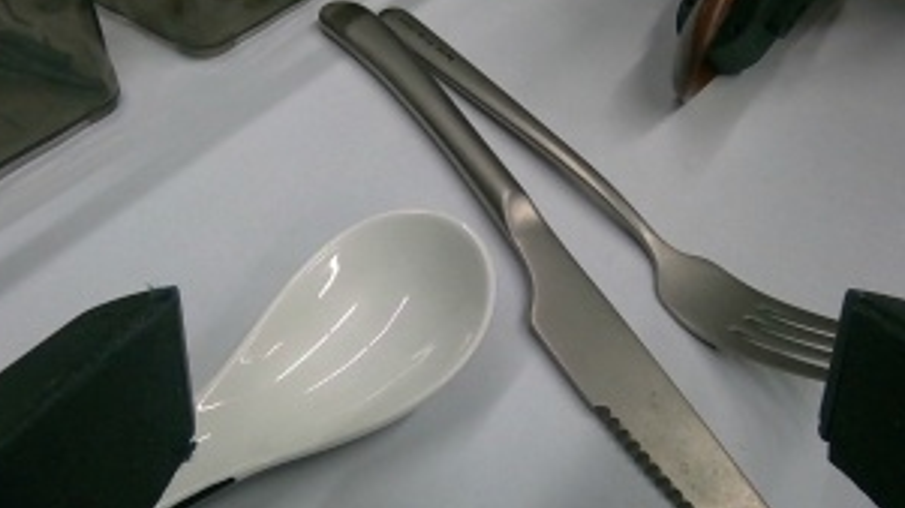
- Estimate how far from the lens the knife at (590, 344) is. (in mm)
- About 151 millimetres.
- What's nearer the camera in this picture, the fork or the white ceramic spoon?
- The white ceramic spoon.
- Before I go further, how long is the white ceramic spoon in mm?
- About 74 millimetres.
